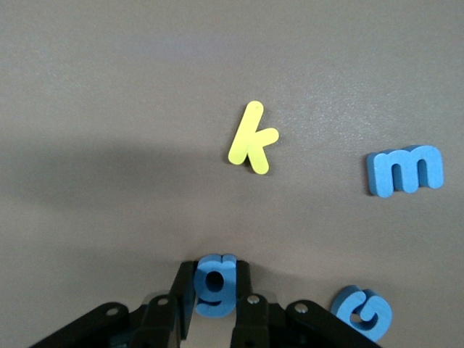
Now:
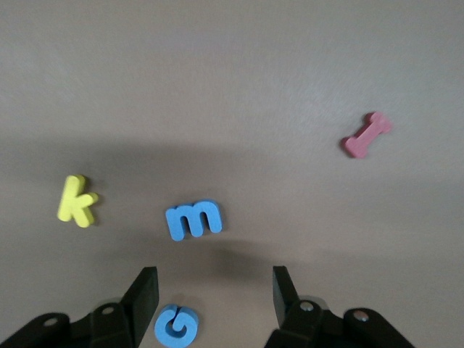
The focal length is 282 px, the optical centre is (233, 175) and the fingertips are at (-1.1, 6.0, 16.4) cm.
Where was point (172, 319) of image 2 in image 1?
[361, 304]
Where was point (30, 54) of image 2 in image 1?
out of view
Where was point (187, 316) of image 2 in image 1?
[381, 300]
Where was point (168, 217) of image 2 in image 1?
[377, 164]
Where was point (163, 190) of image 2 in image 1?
[359, 133]
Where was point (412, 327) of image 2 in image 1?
out of view
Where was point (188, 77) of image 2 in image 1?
out of view
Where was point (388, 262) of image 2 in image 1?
out of view
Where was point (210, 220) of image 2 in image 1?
[430, 171]
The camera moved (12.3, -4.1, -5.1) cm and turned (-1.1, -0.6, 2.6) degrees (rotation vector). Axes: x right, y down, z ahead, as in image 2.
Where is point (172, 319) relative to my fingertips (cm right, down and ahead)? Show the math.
In image 1: (361, 304)
Lens distortion: small
Corrected for the turn = (361, 304) rotated by (1.1, 0.6, -2.6) degrees = (369, 292)
Parallax in x = 369 - 172 = 197 px
Pixels from centre = 369 - 233 = 136 px
Depth = (focal length × move right - pixels from centre × move ahead) / parallax = (282 × 12.3 - 136 × (-5.1)) / 197 = (3468.6 - (-693.6)) / 197 = 4162.2 / 197 = 21.1 cm
Right of the camera = (x - centre x) × depth / focal length = (172 - 233) × 21.1 / 282 = -4.6 cm
Down from the camera = (y - centre y) × depth / focal length = (319 - 175) × 21.1 / 282 = 10.8 cm
Offset = (right, down, depth) - fingertips = (-4.6, 10.8, 21.1) - (-1.1, 6.0, 16.4) = (-3.5, 4.8, 4.7) cm
Between the fingers? no
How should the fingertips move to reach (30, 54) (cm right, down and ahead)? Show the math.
In image 1: out of view, so can't triangulate
Depth by eye ≈ 18.9 cm
Right of the camera ≈ -13.8 cm
Down from the camera ≈ -8.2 cm
Offset = (right, down, depth) - fingertips = (-13.8, -8.2, 18.9) - (-1.1, 6.0, 16.4) = (-12.7, -14.2, 2.5) cm
Between the fingers? no
